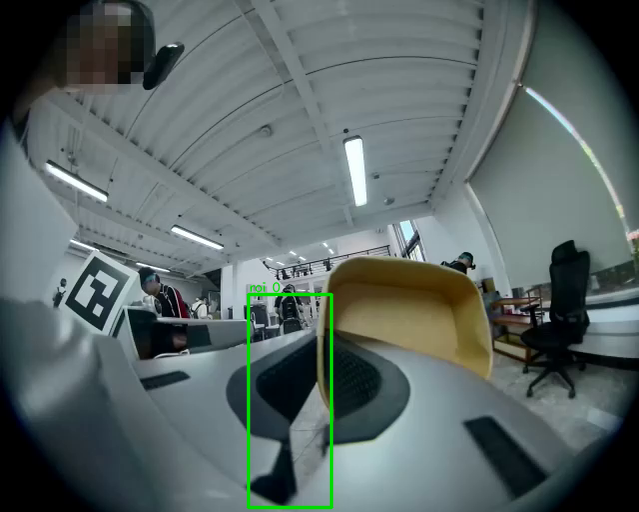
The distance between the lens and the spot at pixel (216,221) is 2.49m.
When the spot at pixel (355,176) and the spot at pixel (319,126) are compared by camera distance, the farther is the spot at pixel (355,176).
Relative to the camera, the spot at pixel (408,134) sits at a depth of 1.39m.
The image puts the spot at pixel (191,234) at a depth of 2.17m.
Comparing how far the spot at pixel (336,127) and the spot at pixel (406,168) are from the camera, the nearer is the spot at pixel (336,127).
